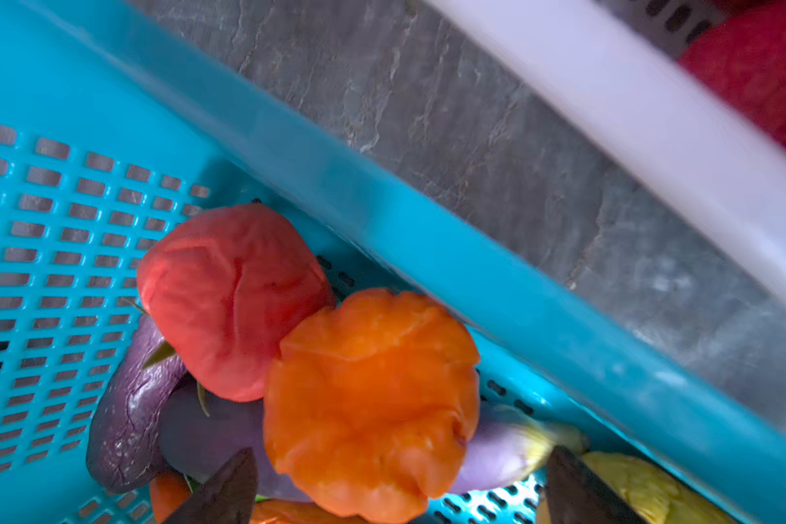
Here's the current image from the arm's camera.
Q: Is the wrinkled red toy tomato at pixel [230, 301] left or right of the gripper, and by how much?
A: 5.5cm left
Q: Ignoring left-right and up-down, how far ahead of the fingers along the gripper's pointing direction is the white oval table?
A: I can't answer that: there isn't a white oval table in the photo.
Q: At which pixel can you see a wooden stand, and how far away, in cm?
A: I can't answer that: there isn't a wooden stand in the photo.
